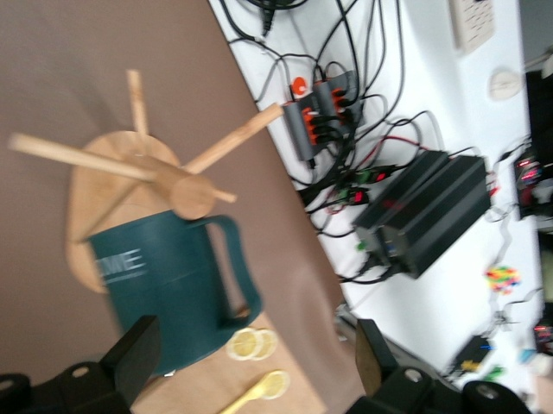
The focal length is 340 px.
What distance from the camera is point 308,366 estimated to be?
0.650 meters

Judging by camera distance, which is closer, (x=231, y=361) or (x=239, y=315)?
(x=239, y=315)

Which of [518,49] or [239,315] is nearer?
[239,315]

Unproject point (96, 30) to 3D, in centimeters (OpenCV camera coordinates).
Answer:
(-21.0, -20.7, 38.0)

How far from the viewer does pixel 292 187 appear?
557 mm

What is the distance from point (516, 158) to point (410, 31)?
0.518 metres

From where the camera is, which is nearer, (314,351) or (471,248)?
(314,351)

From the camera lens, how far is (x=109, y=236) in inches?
7.06

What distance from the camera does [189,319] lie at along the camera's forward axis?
7.56 inches

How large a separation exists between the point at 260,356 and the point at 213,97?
428mm

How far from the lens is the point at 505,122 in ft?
2.749

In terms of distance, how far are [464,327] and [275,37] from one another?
934 millimetres

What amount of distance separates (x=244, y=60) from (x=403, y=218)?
364 mm

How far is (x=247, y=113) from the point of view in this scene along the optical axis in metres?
0.490

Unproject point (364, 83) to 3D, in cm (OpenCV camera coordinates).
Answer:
(15.1, -22.7, 59.3)

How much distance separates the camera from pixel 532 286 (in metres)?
1.131

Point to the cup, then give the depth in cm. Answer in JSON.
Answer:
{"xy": [163, 293], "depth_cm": 18.5}

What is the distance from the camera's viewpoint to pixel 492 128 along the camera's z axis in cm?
81.8
